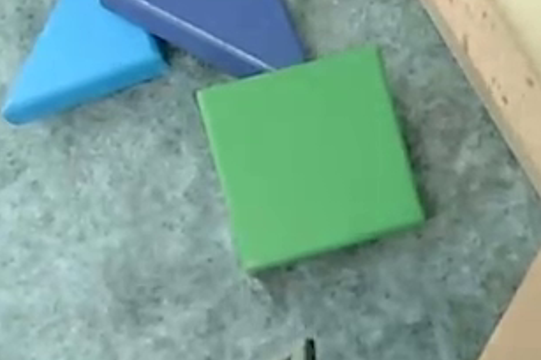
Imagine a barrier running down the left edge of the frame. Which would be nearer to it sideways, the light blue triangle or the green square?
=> The light blue triangle.
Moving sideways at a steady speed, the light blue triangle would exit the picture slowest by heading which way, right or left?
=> Right.
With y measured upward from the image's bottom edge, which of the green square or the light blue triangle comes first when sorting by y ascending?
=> The green square.
